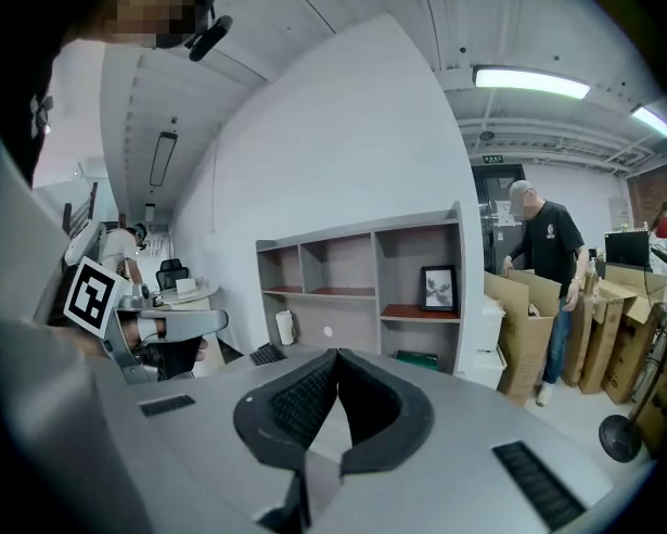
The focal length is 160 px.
Report the point-to-point distance between point (231, 241) and point (331, 236).
[A] 30.0 centimeters
[B] 15.9 centimeters
[C] 106.1 centimeters
[D] 56.4 centimeters
-> C
Point (331, 236) is how far from the camera?
[A] 31.9 centimeters
[B] 57.8 centimeters
-> B
I need to know: is point (290, 179) over 60 centimeters from the camera?
[A] Yes
[B] No
-> A
